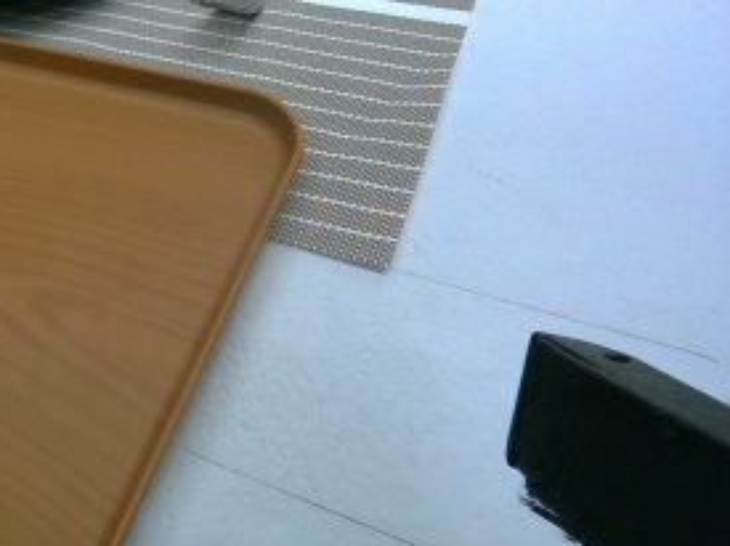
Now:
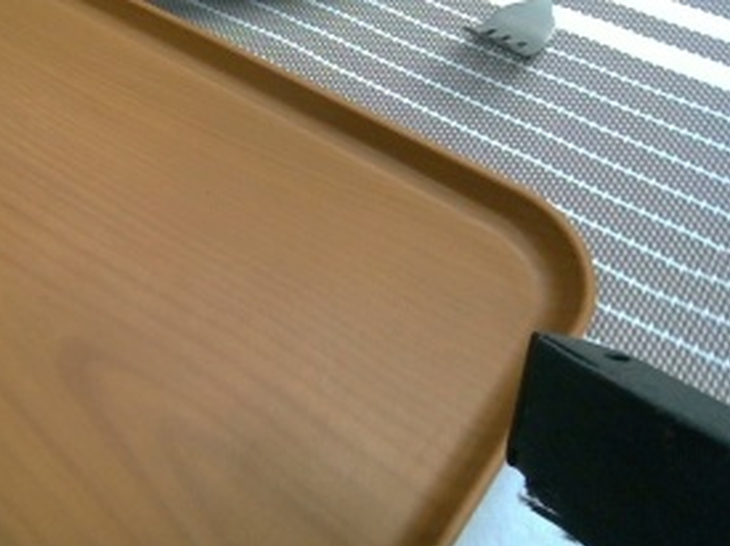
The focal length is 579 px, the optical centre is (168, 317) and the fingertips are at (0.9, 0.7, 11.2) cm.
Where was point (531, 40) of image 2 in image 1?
[249, 5]
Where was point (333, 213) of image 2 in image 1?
[136, 138]
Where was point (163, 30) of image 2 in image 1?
out of view
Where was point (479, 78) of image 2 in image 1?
[221, 37]
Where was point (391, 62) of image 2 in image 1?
[161, 39]
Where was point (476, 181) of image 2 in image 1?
[222, 93]
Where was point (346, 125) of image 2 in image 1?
[136, 82]
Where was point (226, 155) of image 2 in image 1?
[54, 120]
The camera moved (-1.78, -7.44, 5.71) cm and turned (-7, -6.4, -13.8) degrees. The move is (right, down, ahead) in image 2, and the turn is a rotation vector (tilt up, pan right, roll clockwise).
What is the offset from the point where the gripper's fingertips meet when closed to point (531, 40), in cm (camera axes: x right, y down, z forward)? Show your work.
Match in image 1: (249, 5)
Lens distortion: small
Without the rotation = (249, 5) rotated by (7, 6.4, 13.8) degrees = (415, -64)
Shift in x = 415 - 531 = -116 px
Pixels from centre = 415 - 168 = 247 px
Depth = (focal length * move right - pixels from centre * move ahead) / shift = (579 * (-1.78) - 247 * 5.71) / (-116) = (-1030.62 - 1410.37) / (-116) = -2440.99 / (-116) = 21.0 cm
Right of the camera: about 13.3 cm
Down from the camera: about -10.2 cm
Offset = (right, down, depth) - fingertips = (13.3, -10.2, 21.0) - (0.9, 0.7, 11.2) = (12.4, -10.9, 9.8) cm
Would closing now pinch that exact spot? no
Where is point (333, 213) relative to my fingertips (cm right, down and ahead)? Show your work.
Match in image 1: (136, 138)
Lens distortion: small
Without the rotation = (136, 138) rotated by (7, 6.4, 13.8) degrees = (255, 62)
Shift in y = 62 - 213 = -151 px
Pixels from centre = 62 - 317 = -255 px
Depth = (focal length * move down - pixels from centre * move ahead) / shift = (579 * (-7.44) - (-255) * 5.71) / (-151) = (-4307.76 - (-1456.05)) / (-151) = -2851.71 / (-151) = 18.9 cm
Right of the camera = (x - centre x) * depth / focal length = (333 - 168) * 18.9 / 579 = 5.4 cm
Down from the camera = (y - centre y) * depth / focal length = (213 - 317) * 18.9 / 579 = -3.4 cm
Offset = (right, down, depth) - fingertips = (5.4, -3.4, 18.9) - (0.9, 0.7, 11.2) = (4.5, -4.1, 7.7) cm
Would closing now pinch that exact spot? no
